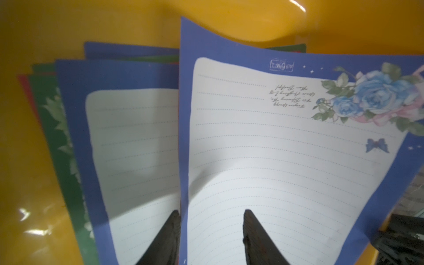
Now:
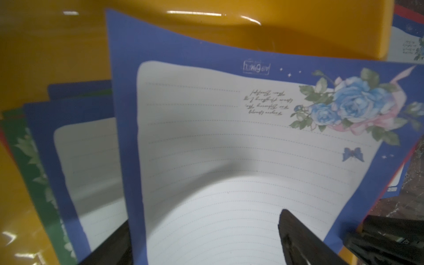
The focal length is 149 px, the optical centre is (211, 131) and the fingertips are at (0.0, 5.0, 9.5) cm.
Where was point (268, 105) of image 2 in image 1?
[291, 98]
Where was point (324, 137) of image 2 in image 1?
[346, 129]
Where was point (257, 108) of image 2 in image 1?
[281, 101]
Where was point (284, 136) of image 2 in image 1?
[306, 127]
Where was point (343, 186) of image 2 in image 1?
[368, 178]
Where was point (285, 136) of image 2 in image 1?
[308, 127]
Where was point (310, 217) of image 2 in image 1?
[333, 210]
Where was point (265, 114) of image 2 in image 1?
[288, 107]
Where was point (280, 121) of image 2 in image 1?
[303, 113]
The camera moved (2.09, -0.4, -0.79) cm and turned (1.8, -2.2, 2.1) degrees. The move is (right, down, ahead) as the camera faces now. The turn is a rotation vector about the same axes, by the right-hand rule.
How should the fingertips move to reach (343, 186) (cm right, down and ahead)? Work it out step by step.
Same point in image 1: (368, 178)
Lens distortion: small
Corrected for the turn = (368, 178) rotated by (-1.8, 2.2, -2.1) degrees = (384, 179)
Disparity in x = 384 - 343 = 41 px
Pixels from centre = 384 - 211 = 173 px
Depth = (focal length * move right - pixels from centre * move ahead) / disparity = (149 * 2.09 - 173 * (-0.79)) / 41 = (311.41 - (-136.67)) / 41 = 448.08 / 41 = 10.9 cm
Right of the camera ~ 9.7 cm
Down from the camera ~ 3.8 cm
Offset = (right, down, depth) - fingertips = (9.7, 3.8, 10.9) - (0.0, 5.0, 9.5) = (9.7, -1.2, 1.4) cm
Between the fingers? no
